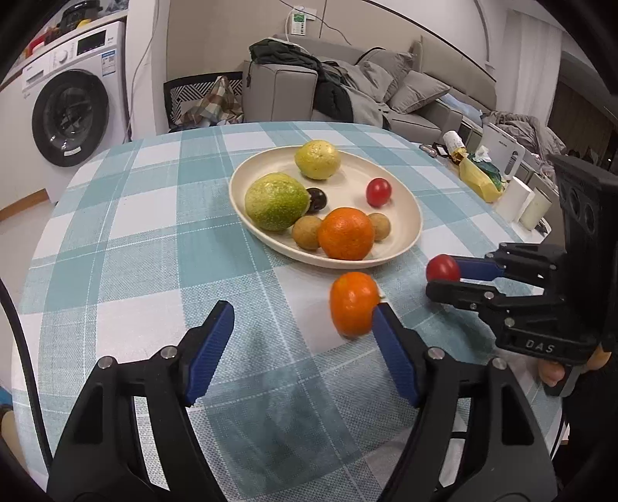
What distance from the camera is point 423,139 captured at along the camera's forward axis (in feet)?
4.094

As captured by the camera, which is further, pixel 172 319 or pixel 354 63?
pixel 354 63

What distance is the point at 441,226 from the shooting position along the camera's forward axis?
26.4 cm

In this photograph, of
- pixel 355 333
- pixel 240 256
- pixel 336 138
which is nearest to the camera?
pixel 355 333

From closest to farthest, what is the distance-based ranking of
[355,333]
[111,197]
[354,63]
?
[355,333] < [111,197] < [354,63]

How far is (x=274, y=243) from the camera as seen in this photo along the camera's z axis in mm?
166

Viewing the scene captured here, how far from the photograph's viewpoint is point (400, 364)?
0.077 m

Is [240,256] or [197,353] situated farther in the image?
[240,256]

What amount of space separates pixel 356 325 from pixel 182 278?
13.0cm

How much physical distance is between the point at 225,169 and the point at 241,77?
142.4 cm

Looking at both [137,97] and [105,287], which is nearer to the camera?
[105,287]

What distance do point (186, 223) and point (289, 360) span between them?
6.06 inches

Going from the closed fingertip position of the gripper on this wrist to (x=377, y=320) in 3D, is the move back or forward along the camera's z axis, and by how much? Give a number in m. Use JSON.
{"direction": "back", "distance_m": 0.022}

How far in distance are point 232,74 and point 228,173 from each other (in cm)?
142.5

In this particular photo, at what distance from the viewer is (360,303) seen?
0.130 meters

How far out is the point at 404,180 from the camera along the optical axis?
0.332 m

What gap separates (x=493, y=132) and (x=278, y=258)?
922mm

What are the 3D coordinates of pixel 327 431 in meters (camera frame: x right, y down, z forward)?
(0.015, 0.110, 0.104)

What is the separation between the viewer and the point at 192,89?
1166 mm

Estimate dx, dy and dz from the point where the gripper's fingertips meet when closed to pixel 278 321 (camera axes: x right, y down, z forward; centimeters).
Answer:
(-1.6, 1.9, 2.3)

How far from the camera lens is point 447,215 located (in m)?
0.285

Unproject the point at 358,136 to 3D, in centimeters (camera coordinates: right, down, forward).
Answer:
(11.4, -21.4, 44.2)

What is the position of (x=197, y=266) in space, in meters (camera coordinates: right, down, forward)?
(-0.084, 0.020, 0.175)

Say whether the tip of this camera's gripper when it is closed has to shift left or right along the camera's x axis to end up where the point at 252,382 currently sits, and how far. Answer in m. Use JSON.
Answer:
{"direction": "left", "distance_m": 0.030}

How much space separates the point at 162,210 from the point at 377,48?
1868mm

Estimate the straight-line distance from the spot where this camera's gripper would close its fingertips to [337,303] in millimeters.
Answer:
21

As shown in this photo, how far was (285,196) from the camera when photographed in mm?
179
